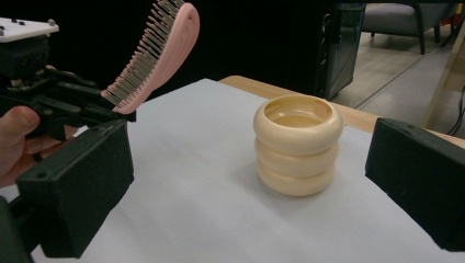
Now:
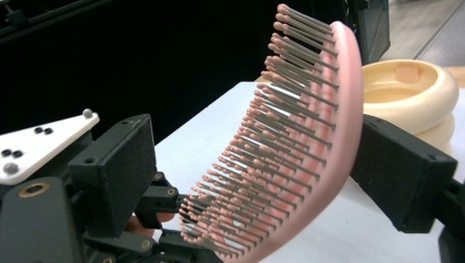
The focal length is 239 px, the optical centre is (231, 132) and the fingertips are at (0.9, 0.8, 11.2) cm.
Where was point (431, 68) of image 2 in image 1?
[331, 109]
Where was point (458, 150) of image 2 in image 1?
[341, 175]
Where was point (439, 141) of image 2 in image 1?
[320, 165]
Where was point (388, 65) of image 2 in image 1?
[310, 99]
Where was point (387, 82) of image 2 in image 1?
[307, 112]
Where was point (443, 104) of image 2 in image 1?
[327, 137]
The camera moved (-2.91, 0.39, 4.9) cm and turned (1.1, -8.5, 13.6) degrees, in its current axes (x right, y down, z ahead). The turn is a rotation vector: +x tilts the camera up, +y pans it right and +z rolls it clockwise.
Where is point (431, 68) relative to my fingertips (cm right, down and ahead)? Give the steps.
Same point in image 1: (331, 109)
Lens distortion: small
With the camera's turn undone = (331, 109) rotated by (-1.1, 8.5, -13.6) degrees = (366, 83)
Shift in x = 366 - 431 = -65 px
Pixels from centre = 366 - 231 = 135 px
Depth = (focal length · move right - pixels from centre · move ahead) / shift = (239 · (-2.91) - 135 · 4.9) / (-65) = (-695.49 - 661.5) / (-65) = -1356.99 / (-65) = 20.9 cm
Right of the camera ≈ 17.7 cm
Down from the camera ≈ -5.6 cm
From the fingertips = (right, down, depth) - fingertips = (17.7, -5.6, 20.9) - (0.9, 0.8, 11.2) = (16.8, -6.4, 9.7) cm
Would the fingertips close on that exact spot? no
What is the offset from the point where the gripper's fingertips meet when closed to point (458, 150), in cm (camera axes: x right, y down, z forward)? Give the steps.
Same point in image 1: (341, 175)
Lens distortion: small
With the camera's turn undone = (341, 175) rotated by (-1.1, 8.5, -13.6) degrees = (396, 150)
Shift in x = 396 - 458 = -62 px
Pixels from centre = 396 - 231 = 165 px
Depth = (focal length · move right - pixels from centre · move ahead) / shift = (239 · (-2.91) - 165 · 4.9) / (-62) = (-695.49 - 808.5) / (-62) = -1503.99 / (-62) = 24.3 cm
Right of the camera ≈ 23.3 cm
Down from the camera ≈ 1.9 cm
From the fingertips = (right, down, depth) - fingertips = (23.3, 1.9, 24.3) - (0.9, 0.8, 11.2) = (22.4, 1.1, 13.1) cm
Would the fingertips close on that exact spot? no
